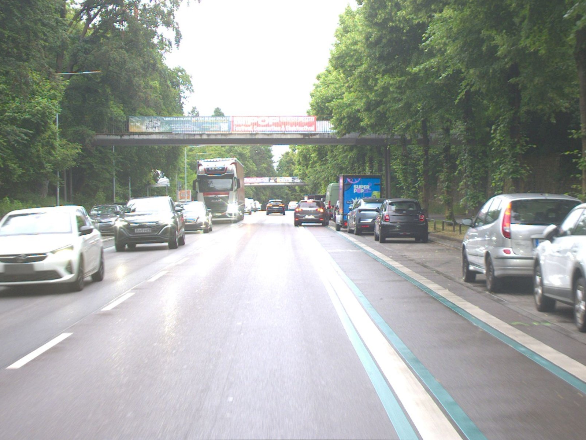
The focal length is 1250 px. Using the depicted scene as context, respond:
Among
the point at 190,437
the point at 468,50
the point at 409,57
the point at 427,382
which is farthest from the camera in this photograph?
the point at 409,57

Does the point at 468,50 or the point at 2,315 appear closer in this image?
the point at 2,315

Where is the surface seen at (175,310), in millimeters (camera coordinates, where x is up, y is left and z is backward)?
(-1224, 1602, -17105)

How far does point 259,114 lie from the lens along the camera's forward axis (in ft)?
243

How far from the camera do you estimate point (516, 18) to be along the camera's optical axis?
3034cm

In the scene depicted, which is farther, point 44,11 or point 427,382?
point 44,11

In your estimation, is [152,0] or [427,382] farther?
[152,0]

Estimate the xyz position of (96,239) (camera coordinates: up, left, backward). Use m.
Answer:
(-0.35, 3.45, -22.08)

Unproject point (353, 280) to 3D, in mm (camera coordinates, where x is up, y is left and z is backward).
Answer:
(-1117, -1125, -23244)

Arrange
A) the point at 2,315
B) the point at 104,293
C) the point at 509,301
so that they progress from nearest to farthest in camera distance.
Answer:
1. the point at 2,315
2. the point at 509,301
3. the point at 104,293

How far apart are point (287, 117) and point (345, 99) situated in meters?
5.77

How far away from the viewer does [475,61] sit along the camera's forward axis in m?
36.6

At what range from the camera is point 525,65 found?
36717mm

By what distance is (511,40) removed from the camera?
3381cm

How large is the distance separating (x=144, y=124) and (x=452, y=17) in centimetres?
4051

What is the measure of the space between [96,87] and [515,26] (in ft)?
138

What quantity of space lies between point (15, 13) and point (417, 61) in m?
14.4

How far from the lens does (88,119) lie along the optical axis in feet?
232

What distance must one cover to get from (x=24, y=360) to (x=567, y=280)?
714 cm

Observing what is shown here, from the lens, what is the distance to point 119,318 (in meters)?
16.0

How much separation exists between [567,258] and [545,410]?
6788 mm

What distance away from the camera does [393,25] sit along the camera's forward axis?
141 feet

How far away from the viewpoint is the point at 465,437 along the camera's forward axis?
8122 mm
